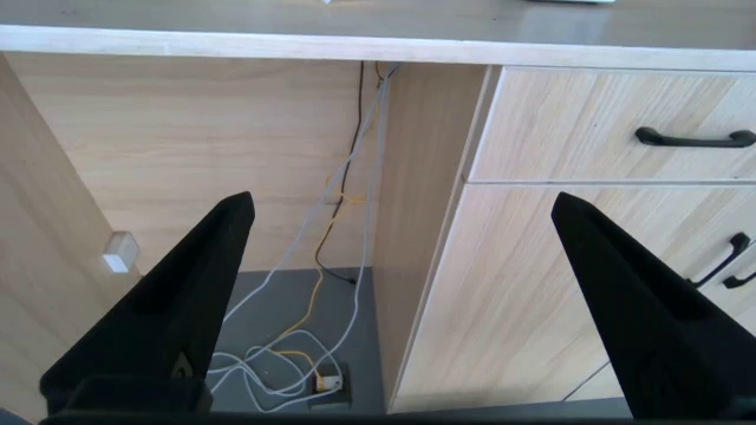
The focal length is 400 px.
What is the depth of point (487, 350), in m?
0.706
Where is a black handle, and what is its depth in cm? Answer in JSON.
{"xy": [693, 139], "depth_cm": 37.8}
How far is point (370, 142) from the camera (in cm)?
92.0
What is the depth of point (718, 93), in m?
0.353
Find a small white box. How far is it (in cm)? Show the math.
Position in the image: (118, 250)
Endpoints: (112, 272), (129, 234)
Span in the image = √((129 − 112)² + (272 − 234)²) = 42 px
Actual span ≈ 10.4 cm
Distance from the camera = focal length × actual span ÷ span in the image = 400 × 10.4 ÷ 42 = 99.0 cm
